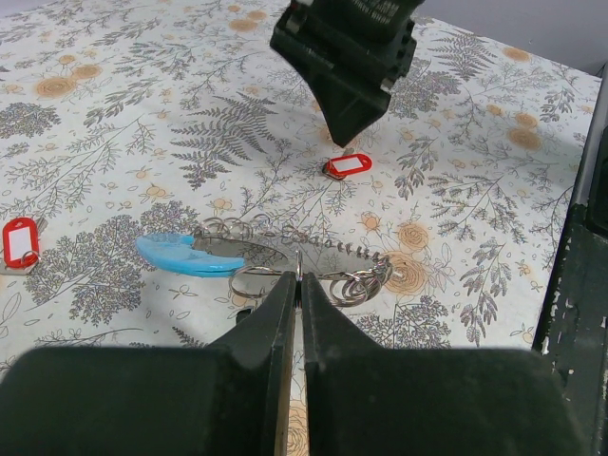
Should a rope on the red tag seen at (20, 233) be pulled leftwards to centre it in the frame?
no
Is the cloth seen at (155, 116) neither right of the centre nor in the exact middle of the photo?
yes
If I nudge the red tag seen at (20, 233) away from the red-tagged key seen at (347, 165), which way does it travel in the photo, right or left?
left
